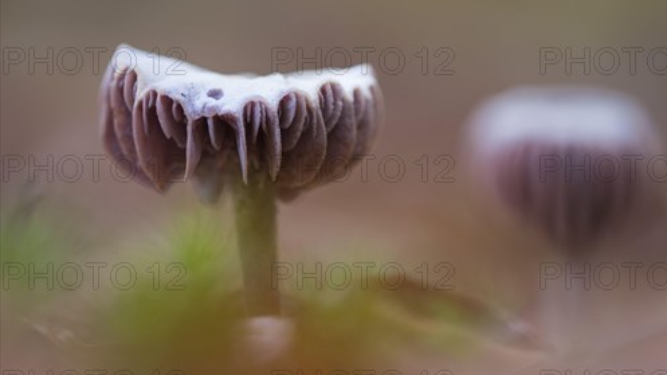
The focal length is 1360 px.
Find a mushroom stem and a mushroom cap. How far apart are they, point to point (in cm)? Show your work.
Mushroom stem: pixel (258, 246), depth ~ 15.7 cm
Mushroom cap: pixel (236, 122), depth ~ 14.7 cm
Offset across the image ~ 1.4 cm
Depth offset = 15.7 - 14.7 = 1.0 cm
Distance = sqrt(offset across the image**2 + depth offset**2) = sqrt(1.4**2 + 1.0**2) = 1.7 cm
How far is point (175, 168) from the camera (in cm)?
16.0
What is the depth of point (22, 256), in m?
0.155
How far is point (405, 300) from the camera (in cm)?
15.8
